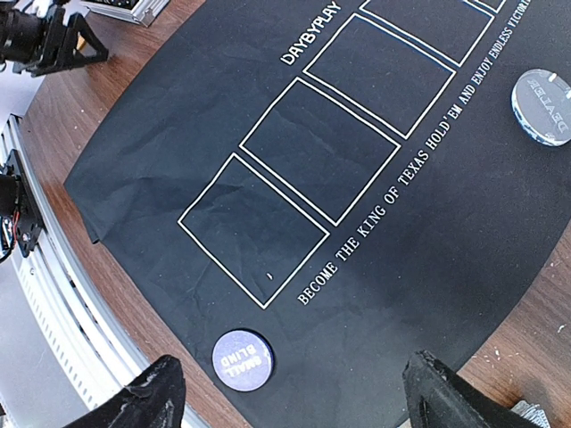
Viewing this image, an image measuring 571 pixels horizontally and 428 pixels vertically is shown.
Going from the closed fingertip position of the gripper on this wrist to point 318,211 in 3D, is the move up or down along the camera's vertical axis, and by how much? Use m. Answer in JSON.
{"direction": "up", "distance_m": 0.055}

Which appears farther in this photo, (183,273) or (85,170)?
(85,170)

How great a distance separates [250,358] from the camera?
20.0 centimetres

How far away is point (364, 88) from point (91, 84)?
0.331m

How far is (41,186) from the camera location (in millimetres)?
318

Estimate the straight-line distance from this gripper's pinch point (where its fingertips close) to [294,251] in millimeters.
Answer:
116

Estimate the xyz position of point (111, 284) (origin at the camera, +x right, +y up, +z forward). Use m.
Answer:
(-0.173, -0.072, 0.255)

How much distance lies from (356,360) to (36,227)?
1.299 feet

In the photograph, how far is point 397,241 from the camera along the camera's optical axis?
0.186m

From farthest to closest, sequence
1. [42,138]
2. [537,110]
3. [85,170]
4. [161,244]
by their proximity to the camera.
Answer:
[42,138] → [85,170] → [161,244] → [537,110]

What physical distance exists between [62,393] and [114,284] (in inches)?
8.27

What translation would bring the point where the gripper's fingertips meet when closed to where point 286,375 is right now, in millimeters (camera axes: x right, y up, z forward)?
(-4, -61, 101)

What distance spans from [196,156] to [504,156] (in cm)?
23.1

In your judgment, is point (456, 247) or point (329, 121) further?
point (329, 121)

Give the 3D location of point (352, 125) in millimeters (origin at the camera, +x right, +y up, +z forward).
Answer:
(44, 60, 204)

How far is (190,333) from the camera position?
0.218 m

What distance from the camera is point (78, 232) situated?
0.279m

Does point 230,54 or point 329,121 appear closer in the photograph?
point 329,121

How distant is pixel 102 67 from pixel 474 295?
0.449 m

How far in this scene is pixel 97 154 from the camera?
0.260 meters

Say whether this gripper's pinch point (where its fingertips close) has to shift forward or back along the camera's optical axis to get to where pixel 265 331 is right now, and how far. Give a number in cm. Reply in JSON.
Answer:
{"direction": "forward", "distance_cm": 11.1}

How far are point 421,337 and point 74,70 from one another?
511 millimetres

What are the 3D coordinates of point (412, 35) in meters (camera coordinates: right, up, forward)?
(0.096, 0.138, 0.196)

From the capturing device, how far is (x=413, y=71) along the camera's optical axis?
19.5 cm

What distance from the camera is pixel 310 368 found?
7.46 inches

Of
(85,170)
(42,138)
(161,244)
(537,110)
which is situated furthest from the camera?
(42,138)

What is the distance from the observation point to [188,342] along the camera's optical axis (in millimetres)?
218
